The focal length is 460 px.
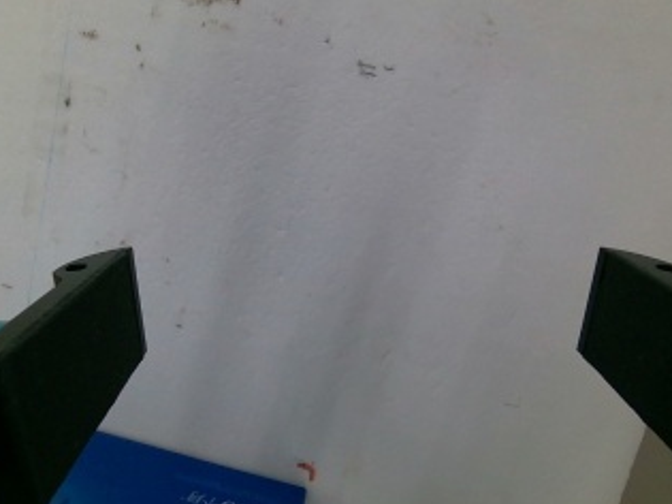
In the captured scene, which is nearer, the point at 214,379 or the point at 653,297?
the point at 653,297

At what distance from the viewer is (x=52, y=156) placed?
0.21 meters

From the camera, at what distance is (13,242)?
0.22m

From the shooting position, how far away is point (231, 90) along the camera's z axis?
0.21 m

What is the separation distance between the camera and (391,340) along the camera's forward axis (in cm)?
21.6

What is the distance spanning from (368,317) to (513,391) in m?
0.08

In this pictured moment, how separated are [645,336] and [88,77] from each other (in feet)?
0.75

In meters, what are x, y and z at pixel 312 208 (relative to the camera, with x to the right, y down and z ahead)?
(-0.011, -0.020, 0.210)

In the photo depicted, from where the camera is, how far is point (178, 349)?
0.720 feet

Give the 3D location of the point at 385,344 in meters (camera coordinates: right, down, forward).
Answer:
(0.023, 0.043, 0.216)

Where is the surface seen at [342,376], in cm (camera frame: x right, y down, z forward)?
(0.3, 5.9, 21.8)

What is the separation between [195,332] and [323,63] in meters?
0.14

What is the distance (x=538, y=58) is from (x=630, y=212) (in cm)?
7.8

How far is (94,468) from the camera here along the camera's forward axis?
8.03 inches

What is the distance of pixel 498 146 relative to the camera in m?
0.20

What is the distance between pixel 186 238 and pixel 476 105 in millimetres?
143

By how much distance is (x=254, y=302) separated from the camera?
21.6cm

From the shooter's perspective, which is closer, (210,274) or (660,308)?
(660,308)

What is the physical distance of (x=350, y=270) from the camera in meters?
0.21

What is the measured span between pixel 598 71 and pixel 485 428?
0.17m
